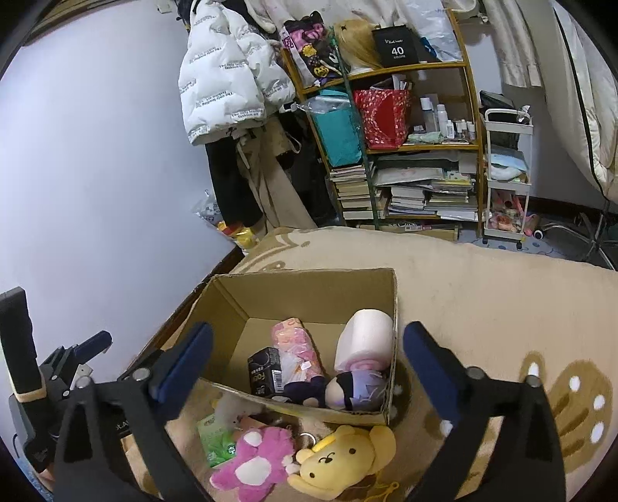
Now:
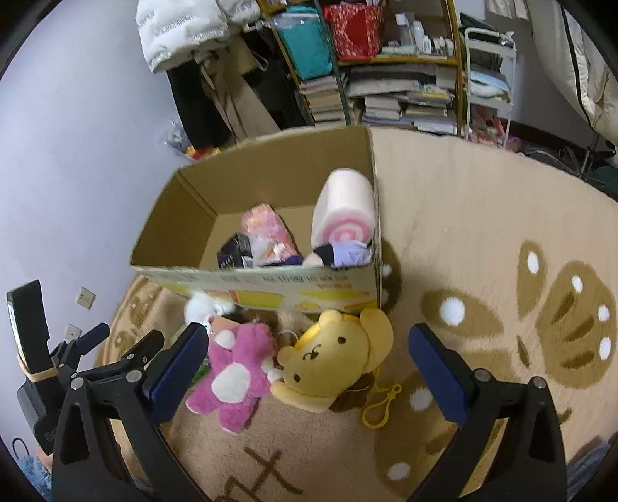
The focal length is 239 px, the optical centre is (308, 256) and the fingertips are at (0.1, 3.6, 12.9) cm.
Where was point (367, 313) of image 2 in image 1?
[376, 431]
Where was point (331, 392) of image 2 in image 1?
[338, 487]
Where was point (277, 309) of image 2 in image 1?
[299, 416]
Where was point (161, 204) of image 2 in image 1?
[198, 308]
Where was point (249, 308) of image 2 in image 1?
[274, 410]
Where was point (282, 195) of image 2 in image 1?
[311, 314]
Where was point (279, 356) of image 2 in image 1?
[298, 455]
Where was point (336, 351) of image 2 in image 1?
[347, 459]
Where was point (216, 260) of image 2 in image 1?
[246, 366]
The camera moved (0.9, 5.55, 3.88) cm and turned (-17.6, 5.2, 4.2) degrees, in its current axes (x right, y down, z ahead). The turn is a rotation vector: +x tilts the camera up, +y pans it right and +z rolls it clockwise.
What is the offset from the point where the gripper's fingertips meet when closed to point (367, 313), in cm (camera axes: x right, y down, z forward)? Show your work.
In image 1: (376, 431)
Lens distortion: too large to triangulate
Estimated depth ≈ 19.1 cm
Right of the camera ≈ 4.9 cm
Down from the camera ≈ 4.8 cm
From the fingertips = (right, down, depth) − fingertips = (4.9, 4.8, 19.1) − (0.1, 3.6, 12.9) = (4.8, 1.2, 6.2) cm
Would closing now pinch that exact spot? no
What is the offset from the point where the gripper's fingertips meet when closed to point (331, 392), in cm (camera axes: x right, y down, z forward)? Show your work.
In image 1: (338, 487)
Lens distortion: too large to triangulate
Estimated depth ≈ 16.6 cm
Right of the camera ≈ 1.8 cm
Down from the camera ≈ 10.7 cm
From the fingertips = (right, down, depth) − fingertips = (1.8, 10.7, 16.6) − (0.1, 3.6, 12.9) = (1.7, 7.1, 3.7) cm
Would closing now pinch that exact spot? no
